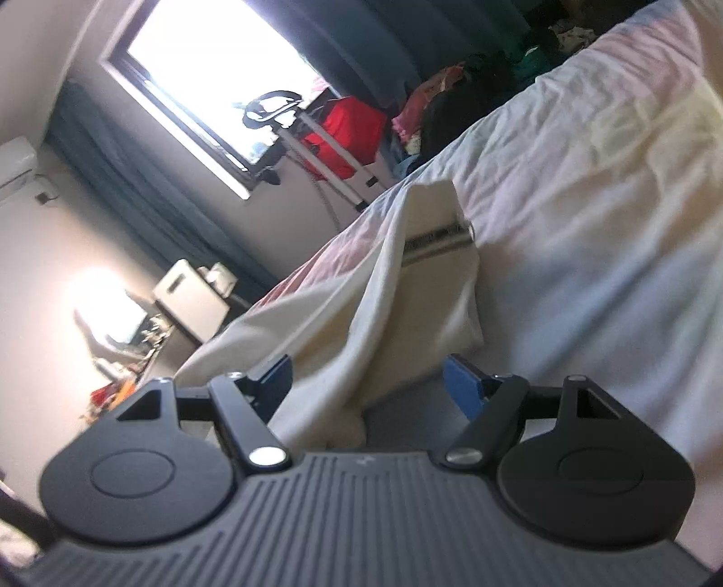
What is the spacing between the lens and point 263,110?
1041mm

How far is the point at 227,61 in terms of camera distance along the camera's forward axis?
138.4cm

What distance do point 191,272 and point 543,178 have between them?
5.093 feet

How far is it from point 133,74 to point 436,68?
69.46 inches

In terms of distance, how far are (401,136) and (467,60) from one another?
0.476m

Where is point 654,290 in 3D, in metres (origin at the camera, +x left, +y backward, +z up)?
(-0.193, -0.168, -0.005)

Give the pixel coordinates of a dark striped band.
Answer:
(436,237)

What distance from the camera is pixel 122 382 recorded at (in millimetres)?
1108

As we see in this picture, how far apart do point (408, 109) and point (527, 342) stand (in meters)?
1.245

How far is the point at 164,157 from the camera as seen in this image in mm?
1622

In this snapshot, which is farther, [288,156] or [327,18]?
[288,156]

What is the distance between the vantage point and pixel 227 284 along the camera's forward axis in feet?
5.765

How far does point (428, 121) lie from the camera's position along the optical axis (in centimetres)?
102.6

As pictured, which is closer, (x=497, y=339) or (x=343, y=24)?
(x=497, y=339)

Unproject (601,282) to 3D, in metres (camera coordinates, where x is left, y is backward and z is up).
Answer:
(-0.171, -0.206, 0.001)

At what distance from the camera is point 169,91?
1477 mm

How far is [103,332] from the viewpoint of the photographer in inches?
52.50
